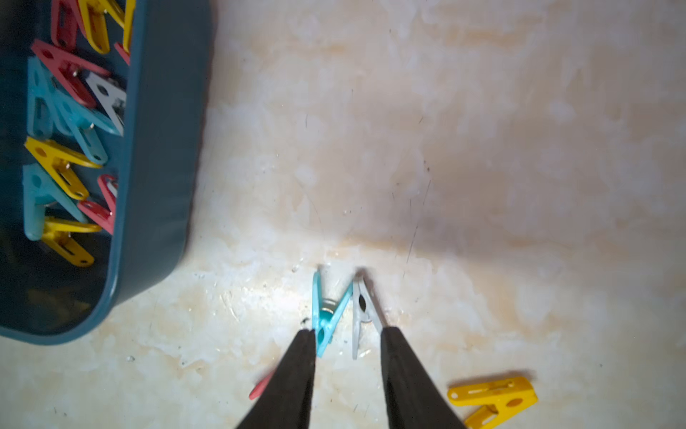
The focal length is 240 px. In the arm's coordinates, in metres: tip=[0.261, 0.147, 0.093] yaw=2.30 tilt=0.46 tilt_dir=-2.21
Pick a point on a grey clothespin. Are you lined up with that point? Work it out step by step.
Grey clothespin: at (365, 311)
Spot straight below the gripper: (361, 288)
Gap right in the picture ≈ 0.002 m
Gap up in the picture ≈ -0.018 m
Picture right, in the arm's axes = (cos(yaw), sin(yaw)) = (cos(2.30), sin(2.30)) = (-0.666, 0.746)
Picture up, in the arm's axes = (-sin(yaw), cos(yaw)) = (-0.746, -0.666)
Move = gap right × picture right + gap up × picture up = 0.002 × (-0.666, 0.746) + (-0.018) × (-0.746, -0.666) = (0.012, 0.013) m
New position = tip + move = (0.261, 0.147) + (0.012, 0.013) = (0.273, 0.160) m
Length of the move = √(0.012² + 0.013²) = 0.018 m
Lined up (within 0.02 m)? 0.018 < 0.02, so yes
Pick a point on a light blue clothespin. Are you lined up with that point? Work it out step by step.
Light blue clothespin: at (327, 315)
Spot straight below the gripper: (361, 288)
Gap right in the picture ≈ -0.025 m
Gap up in the picture ≈ -0.021 m
Picture right, in the arm's axes = (cos(yaw), sin(yaw)) = (cos(2.30), sin(2.30)) = (-0.666, 0.746)
Picture up, in the arm's axes = (-sin(yaw), cos(yaw)) = (-0.746, -0.666)
Move = gap right × picture right + gap up × picture up = -0.025 × (-0.666, 0.746) + (-0.021) × (-0.746, -0.666) = (0.032, -0.005) m
New position = tip + move = (0.261, 0.147) + (0.032, -0.005) = (0.293, 0.142) m
Length of the move = √(0.032² + (-0.005)²) = 0.032 m
Lined up (within 0.02 m)? 0.032 ≥ 0.02, so no
